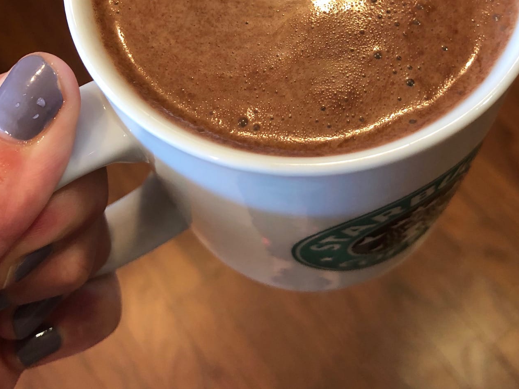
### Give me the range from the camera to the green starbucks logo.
Roughly 17.5 centimeters.

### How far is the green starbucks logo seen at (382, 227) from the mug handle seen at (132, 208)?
6.0 centimeters

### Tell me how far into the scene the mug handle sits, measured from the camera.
The mug handle sits about 20.6 centimeters away.

